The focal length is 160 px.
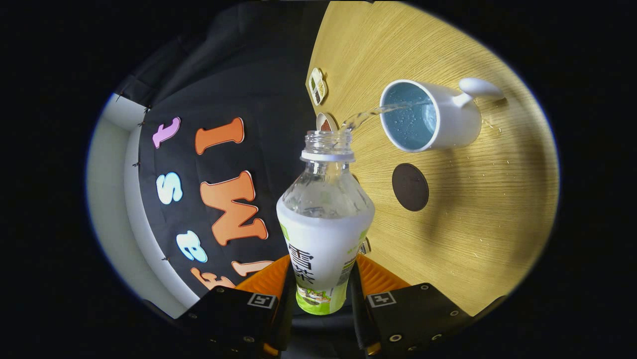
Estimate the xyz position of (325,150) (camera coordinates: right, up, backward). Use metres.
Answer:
(0.002, 0.022, -0.085)

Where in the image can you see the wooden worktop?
(497, 214)

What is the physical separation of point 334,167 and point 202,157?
885mm

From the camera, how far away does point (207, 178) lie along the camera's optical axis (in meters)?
0.68

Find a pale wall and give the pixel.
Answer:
(107, 199)

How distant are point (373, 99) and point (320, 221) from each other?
377mm

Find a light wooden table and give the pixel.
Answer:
[477,209]

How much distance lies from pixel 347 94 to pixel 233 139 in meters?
0.60

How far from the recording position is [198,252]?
0.65 metres

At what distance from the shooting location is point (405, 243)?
36.4 centimetres

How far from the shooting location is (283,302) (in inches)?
2.78

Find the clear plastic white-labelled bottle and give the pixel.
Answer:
(323, 219)

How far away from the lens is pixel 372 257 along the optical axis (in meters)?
0.58

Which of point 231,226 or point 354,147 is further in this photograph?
point 231,226

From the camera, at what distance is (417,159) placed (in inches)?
10.75

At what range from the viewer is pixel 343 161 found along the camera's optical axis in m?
0.09

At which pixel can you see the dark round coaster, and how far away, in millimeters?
(410, 187), 310 millimeters

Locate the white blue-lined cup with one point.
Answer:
(430,117)

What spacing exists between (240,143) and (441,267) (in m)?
0.93

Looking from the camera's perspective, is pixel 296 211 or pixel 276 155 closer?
pixel 296 211

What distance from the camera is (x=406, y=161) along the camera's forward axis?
12.08 inches

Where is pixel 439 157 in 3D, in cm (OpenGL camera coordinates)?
(19.5, 5.5, -21.9)

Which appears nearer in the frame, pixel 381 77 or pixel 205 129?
pixel 381 77
